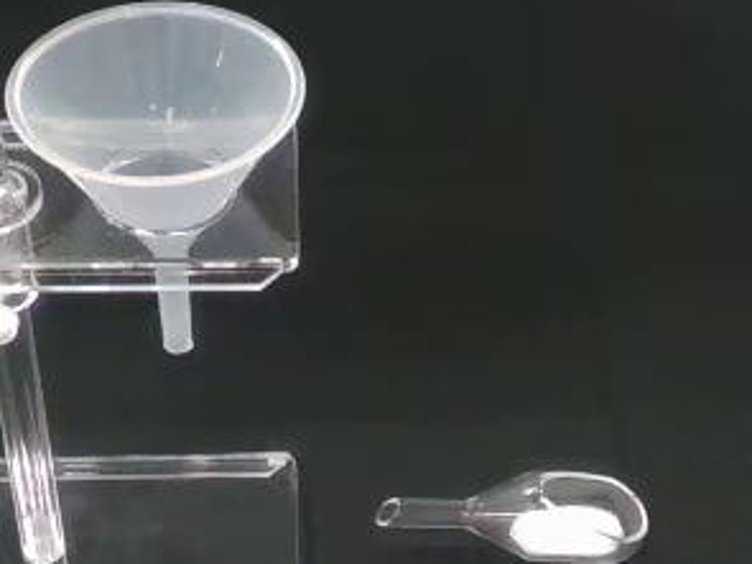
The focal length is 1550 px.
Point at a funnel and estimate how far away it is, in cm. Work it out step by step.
Location: (154, 116)
Endpoints: (96, 206), (299, 65)
Size in the image = sqrt((299 - 96)^2 + (206 - 65)^2) = 247 px
True size ≈ 7.4 cm
Depth = focal length * true size / size in the image = 1550 * 7.4 / 247 = 46.4 cm
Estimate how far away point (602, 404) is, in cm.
68.0
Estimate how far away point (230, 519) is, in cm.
62.7
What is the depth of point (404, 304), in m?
0.728
